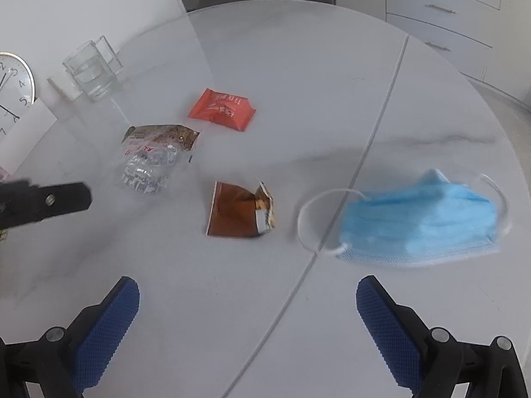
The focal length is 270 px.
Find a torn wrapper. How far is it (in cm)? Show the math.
Position in the image: (239, 211)
Endpoints: (240, 186), (240, 238)
Apparent size = 238 − 186 = 52 px
Physical size ≈ 4.8 cm
Distance from the camera = focal length × physical size / apparent size = 270 × 4.8 / 52 = 24.9 cm
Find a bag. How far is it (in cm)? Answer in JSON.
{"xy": [155, 156], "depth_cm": 30.6}
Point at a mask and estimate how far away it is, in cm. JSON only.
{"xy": [420, 221], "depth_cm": 16.7}
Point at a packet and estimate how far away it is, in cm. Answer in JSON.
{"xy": [223, 110], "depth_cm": 31.1}
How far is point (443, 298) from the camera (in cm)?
16.4
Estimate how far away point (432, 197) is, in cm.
16.1
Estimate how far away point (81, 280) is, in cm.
26.0
